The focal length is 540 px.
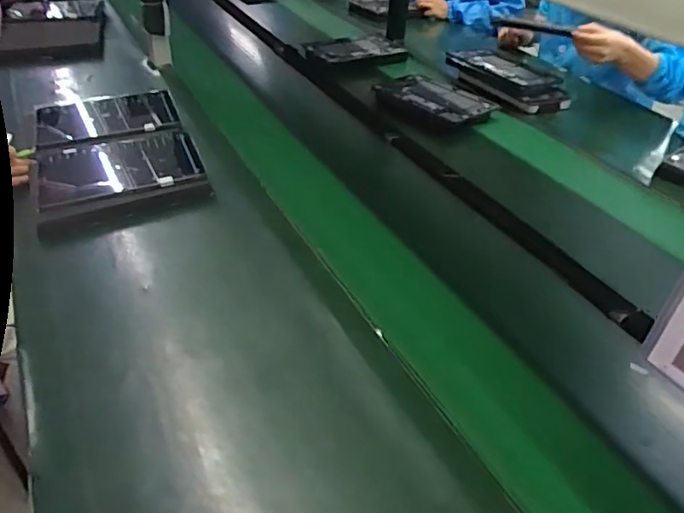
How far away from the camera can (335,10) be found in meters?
1.855

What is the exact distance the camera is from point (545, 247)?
2.869 feet

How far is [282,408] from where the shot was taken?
58.0cm

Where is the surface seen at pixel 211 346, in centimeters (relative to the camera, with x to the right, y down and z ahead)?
(-15.7, 10.8, 64.4)

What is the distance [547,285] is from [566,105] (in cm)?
81.1

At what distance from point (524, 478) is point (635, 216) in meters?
0.727

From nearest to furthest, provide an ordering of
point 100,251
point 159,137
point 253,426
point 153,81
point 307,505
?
point 307,505 → point 253,426 → point 100,251 → point 159,137 → point 153,81

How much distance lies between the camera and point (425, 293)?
75.7 cm

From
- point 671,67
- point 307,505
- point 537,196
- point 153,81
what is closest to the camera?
point 307,505

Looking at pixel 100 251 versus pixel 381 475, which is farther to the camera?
pixel 100 251

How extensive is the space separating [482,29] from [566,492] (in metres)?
1.815

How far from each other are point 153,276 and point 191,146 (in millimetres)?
300

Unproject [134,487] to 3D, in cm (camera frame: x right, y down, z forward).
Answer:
(-19.2, 21.3, 49.4)

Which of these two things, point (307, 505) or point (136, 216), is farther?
point (136, 216)

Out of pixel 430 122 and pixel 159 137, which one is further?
pixel 430 122

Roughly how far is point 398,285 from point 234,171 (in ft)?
1.206

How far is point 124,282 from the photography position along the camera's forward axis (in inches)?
27.56

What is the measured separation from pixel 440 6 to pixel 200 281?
163.1cm

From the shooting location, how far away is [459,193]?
3.300 ft

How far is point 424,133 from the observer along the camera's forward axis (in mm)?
1201

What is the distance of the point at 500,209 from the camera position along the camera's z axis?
0.966 m

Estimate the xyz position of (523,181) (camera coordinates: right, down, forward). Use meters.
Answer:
(0.371, -0.155, 1.098)

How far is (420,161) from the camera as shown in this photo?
1.080 metres
